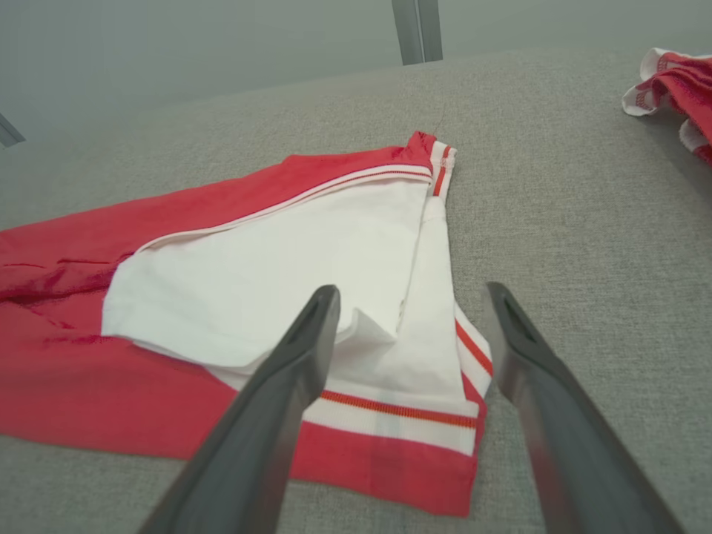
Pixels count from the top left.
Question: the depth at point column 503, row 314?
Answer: 8.7 cm.

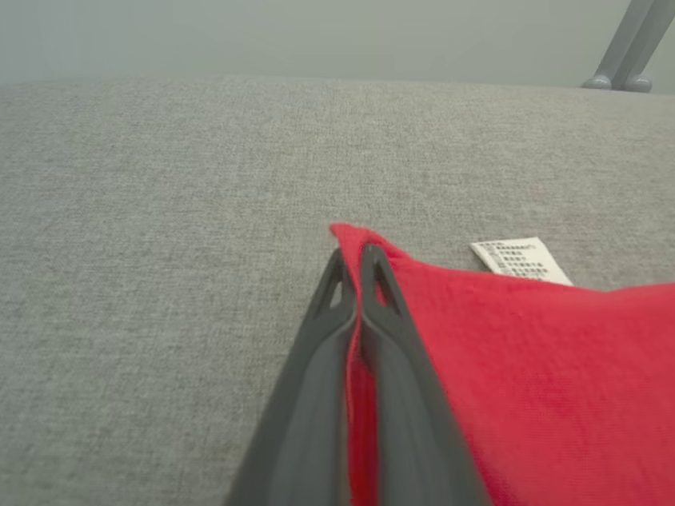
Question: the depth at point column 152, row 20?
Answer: 46.2 cm.

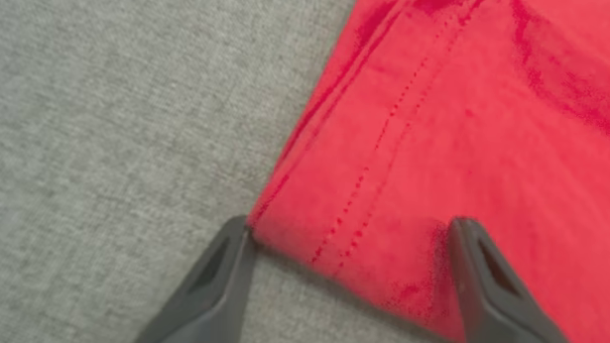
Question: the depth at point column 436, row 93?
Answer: 12.7 cm.

